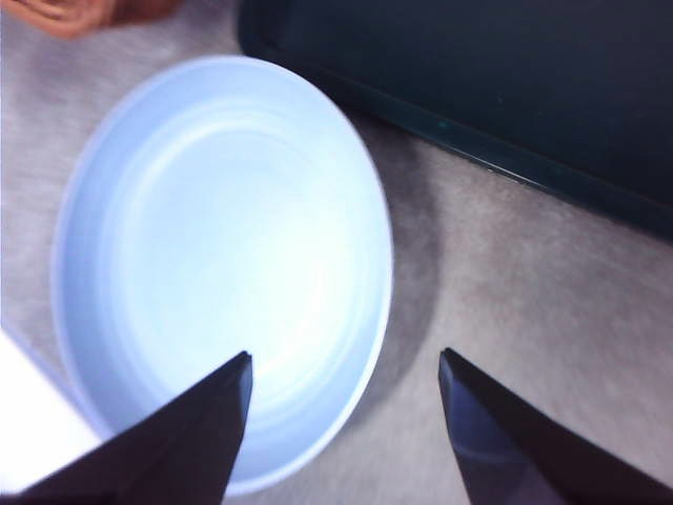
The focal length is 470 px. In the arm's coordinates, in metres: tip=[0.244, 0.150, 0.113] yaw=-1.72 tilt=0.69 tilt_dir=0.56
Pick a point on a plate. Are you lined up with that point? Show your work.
Plate: at (222, 264)
Going straight down, the gripper lands at: (440, 346)
Offset right in the image ~ -0.114 m
Offset up in the image ~ 0.037 m
Image right, in the arm's axes = (cos(yaw), sin(yaw)) = (cos(-1.72), sin(-1.72)) = (-0.149, -0.989)
Image up, in the arm's axes = (-sin(yaw), cos(yaw)) = (0.989, -0.149)
Move = offset right * image right + offset up * image up = -0.114 * (-0.149, -0.989) + 0.037 * (0.989, -0.149) = (0.054, 0.107) m
Target = tip + move = (0.244, 0.150) + (0.054, 0.107) = (0.298, 0.257) m
Distance to move = sqrt(0.054**2 + 0.107**2) = 0.120 m
Lined up (within 0.02 m)? 0.120 >= 0.02, so no
